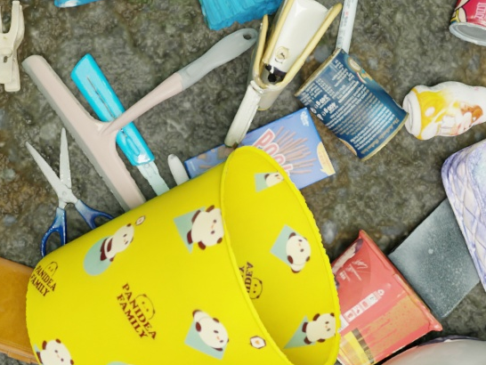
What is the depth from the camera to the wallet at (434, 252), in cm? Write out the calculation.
Edges: (417, 226), (469, 293)
Physical size across the view ≈ 9.8 cm
Size in the image = √((469 − 417)² + (293 − 226)²) = 85 px
Focal length ≈ 820 px
Distance = focal length × physical size ÷ size in the image = 820 × 9.8 ÷ 85 = 94.5 cm
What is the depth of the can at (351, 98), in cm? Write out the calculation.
Edges: (315, 70), (388, 140)
Physical size across the view ≈ 11.5 cm
Size in the image = √((388 − 315)² + (140 − 70)²) = 101 px
Distance = focal length × physical size ÷ size in the image = 820 × 11.5 ÷ 101 = 93.4 cm
